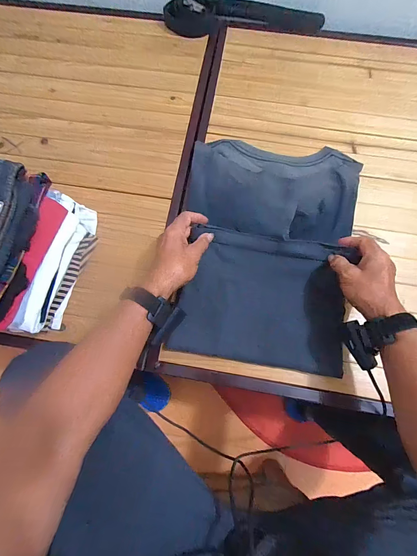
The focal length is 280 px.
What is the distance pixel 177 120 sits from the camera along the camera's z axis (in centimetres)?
58.8

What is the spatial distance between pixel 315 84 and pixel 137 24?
0.45m

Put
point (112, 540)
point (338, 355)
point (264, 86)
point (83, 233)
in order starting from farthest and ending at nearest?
point (264, 86) → point (83, 233) → point (338, 355) → point (112, 540)

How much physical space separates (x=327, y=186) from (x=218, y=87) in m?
0.33

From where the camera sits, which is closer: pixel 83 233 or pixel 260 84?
pixel 83 233

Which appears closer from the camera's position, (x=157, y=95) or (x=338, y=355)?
(x=338, y=355)

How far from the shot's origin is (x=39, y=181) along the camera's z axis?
41.3 cm

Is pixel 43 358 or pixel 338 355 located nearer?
pixel 43 358

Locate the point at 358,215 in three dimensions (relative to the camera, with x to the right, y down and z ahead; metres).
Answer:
(0.284, -0.119, 0.528)

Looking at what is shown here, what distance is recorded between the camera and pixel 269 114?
1.972 ft

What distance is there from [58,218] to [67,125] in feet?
0.94

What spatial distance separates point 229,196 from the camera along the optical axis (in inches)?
20.68

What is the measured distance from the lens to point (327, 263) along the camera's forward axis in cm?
46.4

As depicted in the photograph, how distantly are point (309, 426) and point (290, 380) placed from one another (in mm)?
355

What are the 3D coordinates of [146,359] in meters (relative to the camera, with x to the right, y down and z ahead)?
(-0.104, 0.136, 0.465)

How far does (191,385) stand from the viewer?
2.601 feet

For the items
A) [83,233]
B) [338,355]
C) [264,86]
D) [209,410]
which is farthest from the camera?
[209,410]

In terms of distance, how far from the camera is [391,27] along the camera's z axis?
783 mm

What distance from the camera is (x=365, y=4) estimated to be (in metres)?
0.77

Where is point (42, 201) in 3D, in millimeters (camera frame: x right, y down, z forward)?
(-247, -113, 415)

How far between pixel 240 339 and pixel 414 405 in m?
0.24

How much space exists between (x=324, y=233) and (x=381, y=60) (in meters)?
0.46

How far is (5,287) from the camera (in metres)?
0.37
